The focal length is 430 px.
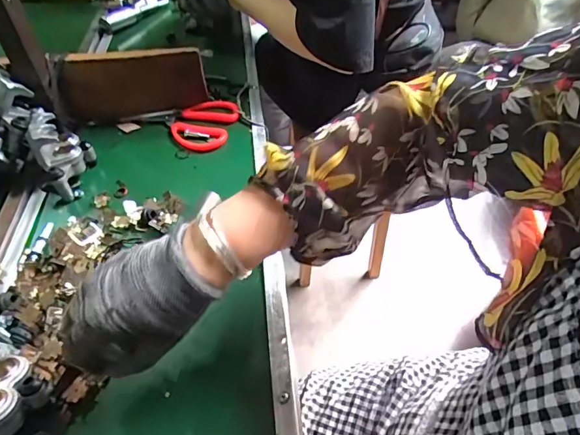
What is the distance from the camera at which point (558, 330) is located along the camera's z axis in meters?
0.19

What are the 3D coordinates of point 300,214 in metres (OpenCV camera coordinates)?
(0.008, -0.002, 0.311)

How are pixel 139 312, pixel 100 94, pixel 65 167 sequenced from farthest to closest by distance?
pixel 100 94 → pixel 65 167 → pixel 139 312

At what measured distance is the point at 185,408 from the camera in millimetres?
360

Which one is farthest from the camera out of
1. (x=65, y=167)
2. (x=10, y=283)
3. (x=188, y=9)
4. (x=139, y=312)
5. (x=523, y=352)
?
(x=188, y=9)

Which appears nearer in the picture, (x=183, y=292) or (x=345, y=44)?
(x=183, y=292)

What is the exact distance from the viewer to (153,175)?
552 millimetres

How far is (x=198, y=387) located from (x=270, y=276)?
127mm

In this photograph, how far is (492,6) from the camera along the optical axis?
76.67 inches

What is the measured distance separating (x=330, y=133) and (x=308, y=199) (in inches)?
2.30

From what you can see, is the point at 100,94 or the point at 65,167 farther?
the point at 100,94

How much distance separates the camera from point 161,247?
0.31 m

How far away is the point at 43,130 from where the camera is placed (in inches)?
20.45

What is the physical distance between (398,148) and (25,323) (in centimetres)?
36.3

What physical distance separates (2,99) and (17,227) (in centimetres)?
15.8

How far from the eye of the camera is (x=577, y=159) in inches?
8.09

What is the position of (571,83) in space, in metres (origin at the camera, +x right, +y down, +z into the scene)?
(0.145, -0.069, 0.213)

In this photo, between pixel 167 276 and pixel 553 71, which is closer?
pixel 553 71

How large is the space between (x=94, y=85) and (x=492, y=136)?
0.52 meters

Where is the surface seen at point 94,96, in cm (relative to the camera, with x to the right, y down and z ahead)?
(-26.6, -16.6, 59.8)

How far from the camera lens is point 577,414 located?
17.4 centimetres

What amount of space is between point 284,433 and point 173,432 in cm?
9.0

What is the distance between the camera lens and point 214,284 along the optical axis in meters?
0.30
